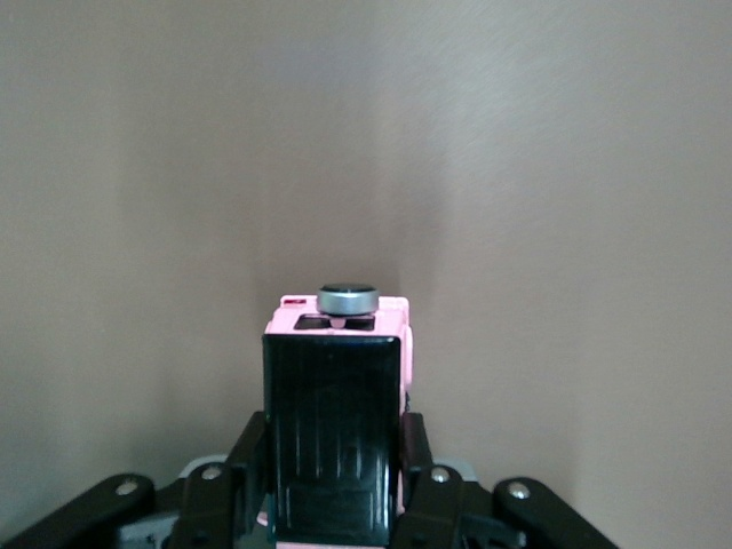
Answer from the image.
**Could you check if the black roof at (333,429) is closer to the camera than 30 cm?**
Yes.

**What's the 3D distance point (206,168) to the black roof at (333,429)? A rough figure will do.**
Around 12 cm.

**How far away from the viewer does point (201,263) sit? A rough figure will do.**
Around 19 cm.

**I'd like to know the distance between point (201,263) and point (479,165). A rough figure will do.**
Around 13 cm.

**Depth reading at point (206,168)? A rough figure will do.**
Around 19 cm.

**How far away does point (540,52) sit from the point where this was shot? A rough figure will do.**
Around 18 cm.

